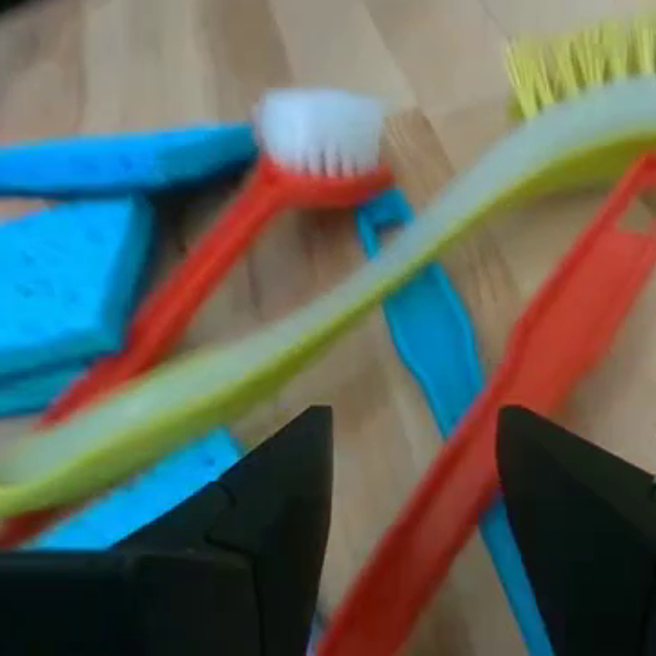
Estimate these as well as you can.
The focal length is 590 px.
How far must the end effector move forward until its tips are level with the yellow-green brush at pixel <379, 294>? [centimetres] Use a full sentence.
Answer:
The fingertips would come level with the yellow-green brush at pixel <379, 294> after a forward move of 5.2 cm.
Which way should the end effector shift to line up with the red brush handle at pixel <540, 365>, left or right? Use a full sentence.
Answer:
Compared with the jaws, the red brush handle at pixel <540, 365> is off to the right.
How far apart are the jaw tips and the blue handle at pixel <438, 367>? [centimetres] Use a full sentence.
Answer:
The blue handle at pixel <438, 367> sits 4.4 cm from the gripper's fingertips.
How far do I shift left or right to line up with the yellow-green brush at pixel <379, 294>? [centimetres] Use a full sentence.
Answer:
Compared with the fingertips, the yellow-green brush at pixel <379, 294> sits off to the side by 0.6 cm left.
